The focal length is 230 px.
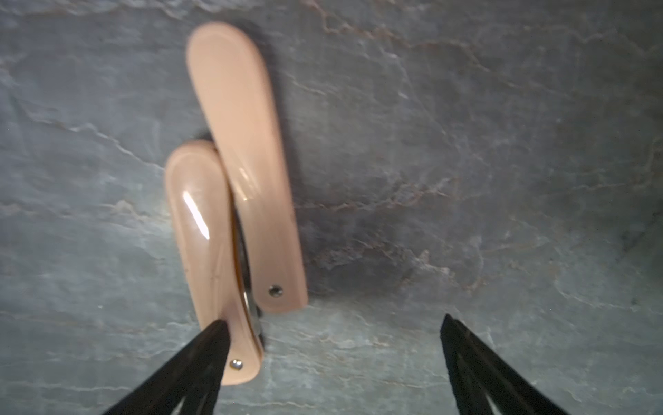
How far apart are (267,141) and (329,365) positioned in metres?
0.11

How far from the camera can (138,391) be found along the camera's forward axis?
0.204 ft

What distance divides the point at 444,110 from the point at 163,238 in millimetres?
122

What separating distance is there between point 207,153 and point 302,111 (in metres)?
0.04

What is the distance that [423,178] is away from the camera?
9.7cm

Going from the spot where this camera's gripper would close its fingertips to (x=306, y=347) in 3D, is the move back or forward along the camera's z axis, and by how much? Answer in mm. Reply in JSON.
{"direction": "forward", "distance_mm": 19}

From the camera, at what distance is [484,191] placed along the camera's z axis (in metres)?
0.10

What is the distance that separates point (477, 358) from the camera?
0.255ft

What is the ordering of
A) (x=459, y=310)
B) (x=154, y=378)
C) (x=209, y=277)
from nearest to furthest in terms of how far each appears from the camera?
(x=154, y=378)
(x=209, y=277)
(x=459, y=310)

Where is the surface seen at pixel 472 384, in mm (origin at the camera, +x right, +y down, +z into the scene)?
(49, 59, 81)

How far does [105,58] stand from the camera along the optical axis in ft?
0.25

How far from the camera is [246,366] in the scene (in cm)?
10.4

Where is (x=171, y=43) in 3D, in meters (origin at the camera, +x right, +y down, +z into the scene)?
(-0.054, -0.050, 0.078)

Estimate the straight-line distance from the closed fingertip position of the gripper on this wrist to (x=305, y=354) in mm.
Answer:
31

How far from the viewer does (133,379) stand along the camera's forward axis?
0.361 ft

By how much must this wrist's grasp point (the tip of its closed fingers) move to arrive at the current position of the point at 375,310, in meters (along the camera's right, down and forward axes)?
(0.021, -0.003, 0.017)

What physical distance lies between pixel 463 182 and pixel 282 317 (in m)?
0.10

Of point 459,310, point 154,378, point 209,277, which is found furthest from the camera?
point 459,310

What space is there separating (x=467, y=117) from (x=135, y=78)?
0.12 m

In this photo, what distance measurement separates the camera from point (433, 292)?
11.2 cm

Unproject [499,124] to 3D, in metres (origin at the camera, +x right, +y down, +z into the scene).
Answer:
(0.069, -0.030, 0.095)

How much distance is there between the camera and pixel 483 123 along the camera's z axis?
3.70 inches

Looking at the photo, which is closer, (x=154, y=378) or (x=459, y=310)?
(x=154, y=378)

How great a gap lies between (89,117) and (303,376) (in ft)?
0.45

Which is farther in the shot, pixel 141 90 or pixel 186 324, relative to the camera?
pixel 186 324

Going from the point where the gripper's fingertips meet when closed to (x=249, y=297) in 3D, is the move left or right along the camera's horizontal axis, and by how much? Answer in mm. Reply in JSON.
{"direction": "left", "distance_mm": 36}
